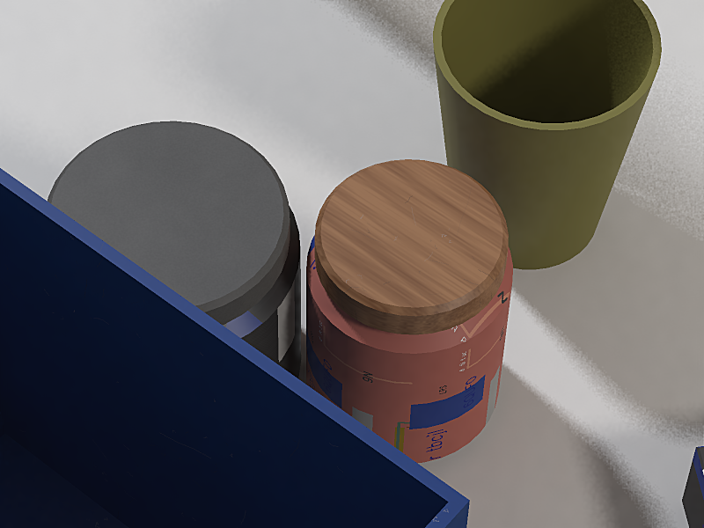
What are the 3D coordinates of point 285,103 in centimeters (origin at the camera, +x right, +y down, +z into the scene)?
(-2.7, -6.4, 92.7)

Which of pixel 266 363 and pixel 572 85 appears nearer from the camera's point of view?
pixel 266 363

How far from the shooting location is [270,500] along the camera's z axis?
710 millimetres

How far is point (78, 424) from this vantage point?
0.78 metres

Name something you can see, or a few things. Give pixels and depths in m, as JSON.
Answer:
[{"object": "jar", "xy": [409, 304], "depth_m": 0.753}]

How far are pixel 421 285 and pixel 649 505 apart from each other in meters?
0.13

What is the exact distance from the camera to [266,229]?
773 mm

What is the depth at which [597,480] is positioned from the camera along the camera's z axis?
82.8 centimetres

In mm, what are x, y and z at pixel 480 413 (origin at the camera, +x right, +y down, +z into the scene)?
(46, 53, 820)

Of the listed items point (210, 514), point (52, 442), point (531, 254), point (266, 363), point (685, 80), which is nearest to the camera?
point (266, 363)

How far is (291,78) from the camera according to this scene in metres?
0.93

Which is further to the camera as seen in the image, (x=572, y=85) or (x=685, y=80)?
(x=685, y=80)

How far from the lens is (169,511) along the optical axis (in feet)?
2.54

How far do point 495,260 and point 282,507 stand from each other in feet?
0.38

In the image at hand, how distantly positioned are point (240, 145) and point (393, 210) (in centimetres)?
6.0

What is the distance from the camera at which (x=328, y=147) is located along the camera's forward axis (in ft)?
3.00

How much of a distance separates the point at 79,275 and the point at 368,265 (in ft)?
0.36

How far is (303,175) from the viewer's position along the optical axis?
2.972ft
